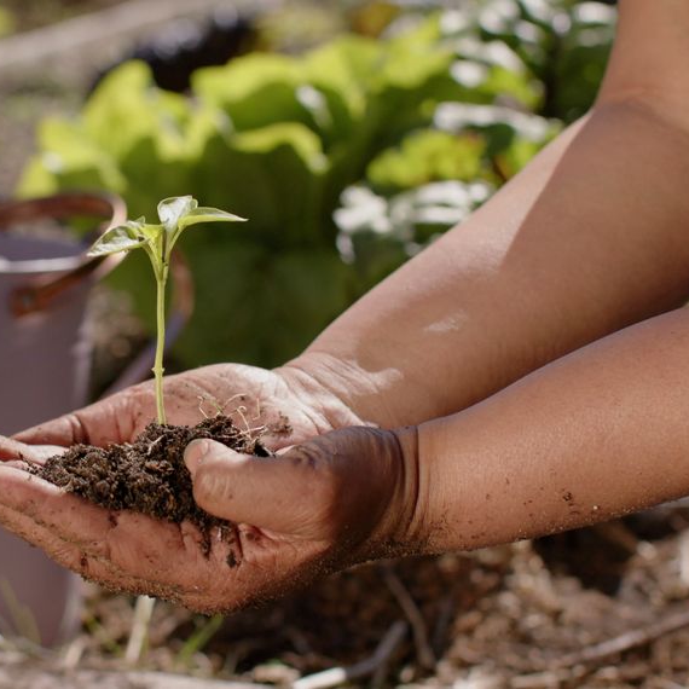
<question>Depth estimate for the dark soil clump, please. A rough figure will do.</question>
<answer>approx. 73 cm</answer>
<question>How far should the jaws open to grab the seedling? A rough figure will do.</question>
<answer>approx. 6 cm</answer>
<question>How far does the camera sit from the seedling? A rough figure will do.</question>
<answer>approx. 75 cm</answer>
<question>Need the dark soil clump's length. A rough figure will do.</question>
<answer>approx. 9 cm</answer>
